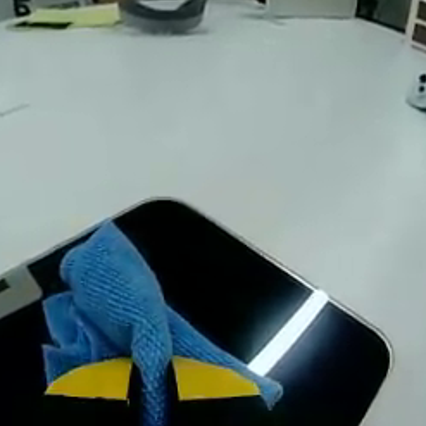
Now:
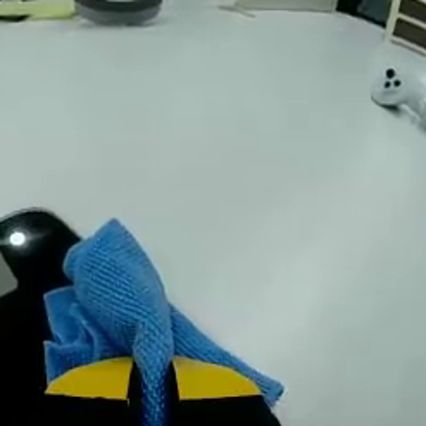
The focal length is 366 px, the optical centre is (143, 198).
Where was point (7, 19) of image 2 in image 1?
[50, 26]
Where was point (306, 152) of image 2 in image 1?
[368, 150]
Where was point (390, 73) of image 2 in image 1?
[423, 78]
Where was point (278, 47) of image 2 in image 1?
[316, 54]
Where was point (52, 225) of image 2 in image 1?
[182, 212]
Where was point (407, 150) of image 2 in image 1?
out of view
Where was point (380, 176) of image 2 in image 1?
out of view
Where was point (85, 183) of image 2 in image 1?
[195, 176]
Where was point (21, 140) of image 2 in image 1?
[117, 138]
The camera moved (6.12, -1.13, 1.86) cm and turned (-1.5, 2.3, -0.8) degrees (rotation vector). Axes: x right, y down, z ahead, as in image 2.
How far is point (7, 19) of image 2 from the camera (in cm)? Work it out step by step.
In image 1: (50, 26)
Lens distortion: too large to triangulate
Depth by eye ≈ 64.8 cm
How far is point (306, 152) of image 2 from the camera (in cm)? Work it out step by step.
In image 1: (368, 150)
Lens distortion: too large to triangulate
Depth by eye ≈ 27.1 cm
